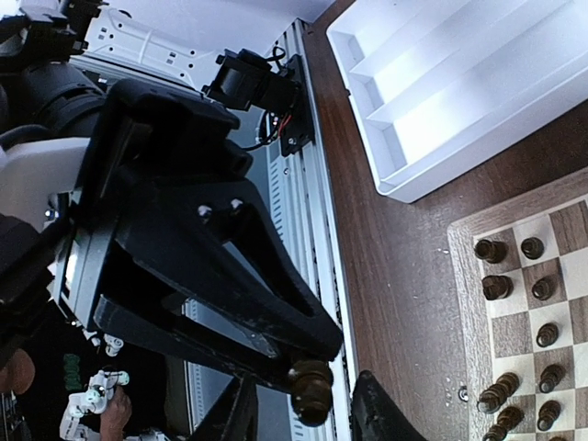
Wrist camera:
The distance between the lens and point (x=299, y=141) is 0.45 m.
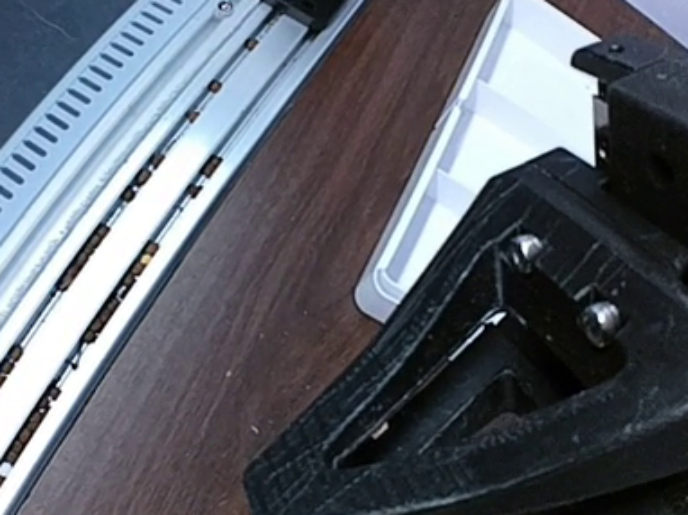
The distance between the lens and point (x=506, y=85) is 0.43 m.
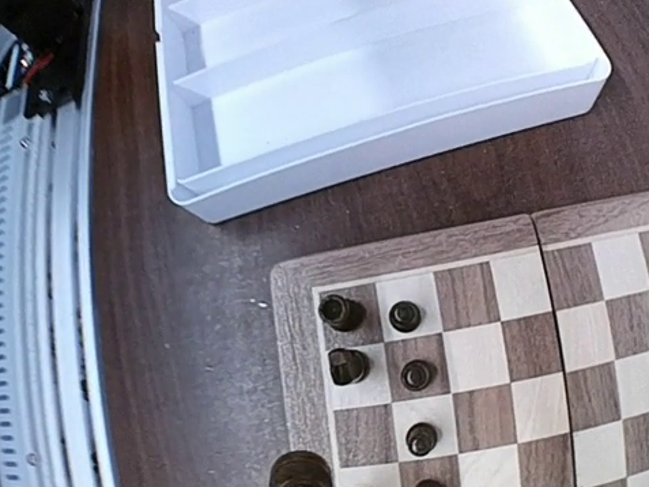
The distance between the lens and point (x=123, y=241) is 0.30 m.
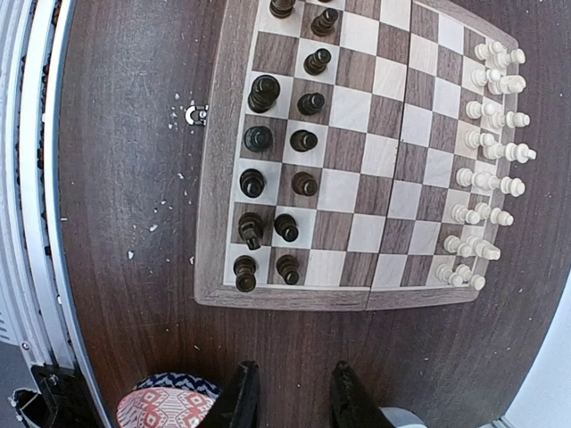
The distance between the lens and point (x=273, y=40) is 0.19 m.
